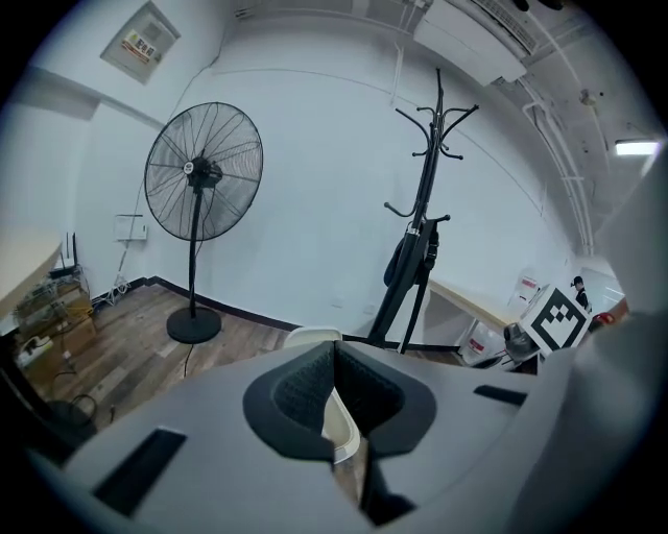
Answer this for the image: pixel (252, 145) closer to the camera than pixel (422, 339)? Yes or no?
yes
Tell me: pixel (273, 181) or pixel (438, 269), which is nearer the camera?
pixel (273, 181)
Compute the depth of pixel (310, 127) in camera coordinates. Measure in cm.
96.3
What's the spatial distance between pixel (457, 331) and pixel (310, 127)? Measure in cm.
246.2
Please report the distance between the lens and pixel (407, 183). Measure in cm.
110.0
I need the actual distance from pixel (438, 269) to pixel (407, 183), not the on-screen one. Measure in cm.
80.4
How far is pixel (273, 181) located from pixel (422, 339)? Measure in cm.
200.3
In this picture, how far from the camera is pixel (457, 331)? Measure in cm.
147.1
